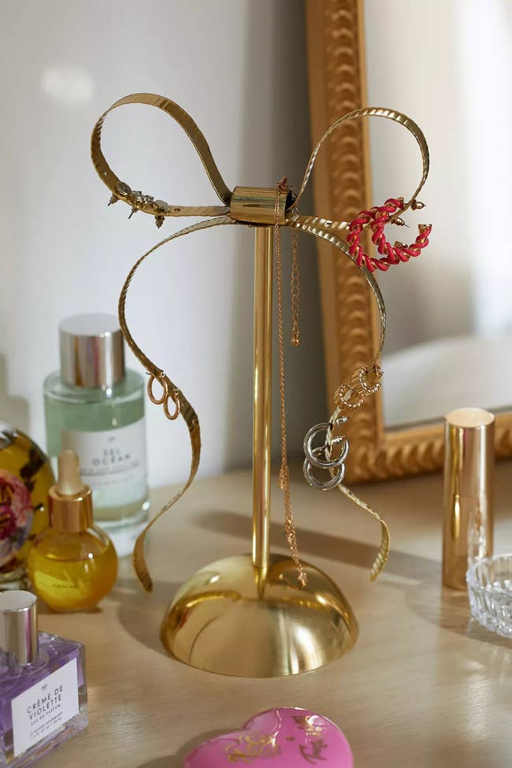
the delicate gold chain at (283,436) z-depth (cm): 73.6
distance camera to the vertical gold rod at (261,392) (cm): 74.3
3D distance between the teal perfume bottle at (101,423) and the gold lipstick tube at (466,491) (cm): 18.6
